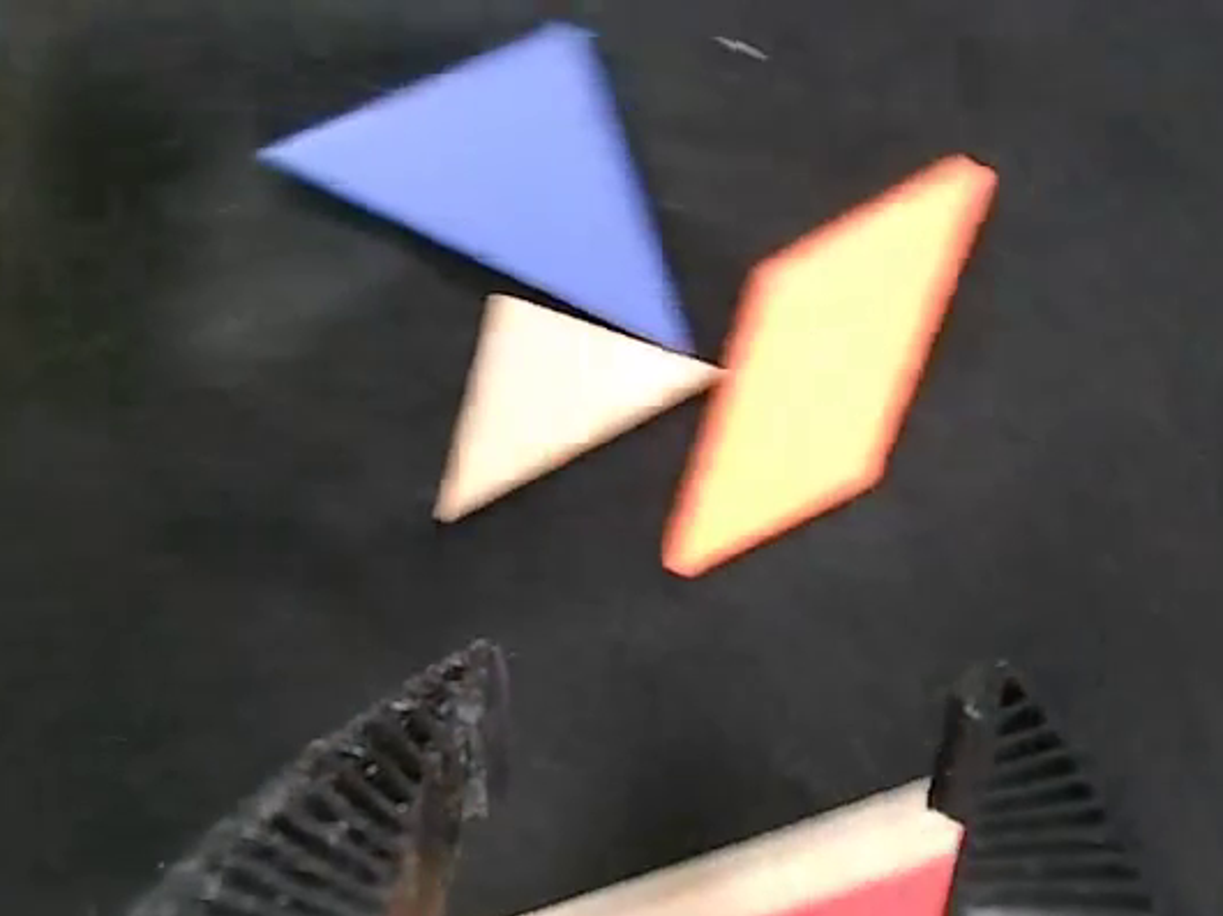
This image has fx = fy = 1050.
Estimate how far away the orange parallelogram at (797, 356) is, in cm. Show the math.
Actual size ≈ 3.3 cm
Endpoints: (733, 330), (911, 402)
Size in the image = √((911 - 733)² + (402 - 330)²) = 192 px
Distance from the camera = focal length · actual size / size in the image = 1050 · 3.3 / 192 = 18.0 cm
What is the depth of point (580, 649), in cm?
17.8
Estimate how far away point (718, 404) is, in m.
0.168
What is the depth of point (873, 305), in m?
0.166
